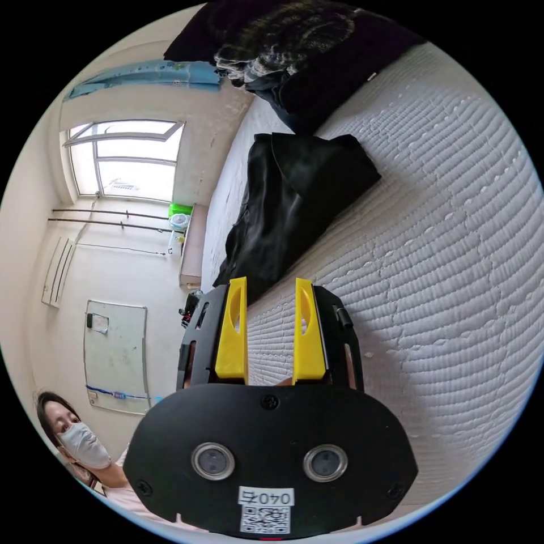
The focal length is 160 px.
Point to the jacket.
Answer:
[294,192]

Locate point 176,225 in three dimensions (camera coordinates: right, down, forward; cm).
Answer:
(-157.7, -85.7, 222.8)

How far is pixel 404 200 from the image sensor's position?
101 millimetres

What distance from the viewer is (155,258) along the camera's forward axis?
2125 mm

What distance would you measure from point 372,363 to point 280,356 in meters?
0.15

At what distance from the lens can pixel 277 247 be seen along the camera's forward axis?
237 mm

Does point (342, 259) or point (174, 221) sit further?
point (174, 221)

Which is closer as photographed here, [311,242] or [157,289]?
[311,242]

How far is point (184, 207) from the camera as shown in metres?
2.44

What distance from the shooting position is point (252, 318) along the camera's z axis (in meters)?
0.35

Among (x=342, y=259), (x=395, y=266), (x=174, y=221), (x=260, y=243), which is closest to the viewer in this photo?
(x=395, y=266)

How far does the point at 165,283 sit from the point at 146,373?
1344 millimetres

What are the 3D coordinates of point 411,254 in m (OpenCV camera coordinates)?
(0.111, -0.019, 0.098)

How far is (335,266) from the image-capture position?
16.9cm

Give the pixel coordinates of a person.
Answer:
(73, 436)

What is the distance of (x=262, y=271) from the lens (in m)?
0.28

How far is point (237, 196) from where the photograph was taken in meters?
0.68

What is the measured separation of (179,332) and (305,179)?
242.8 centimetres

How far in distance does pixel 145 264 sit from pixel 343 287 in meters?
2.79
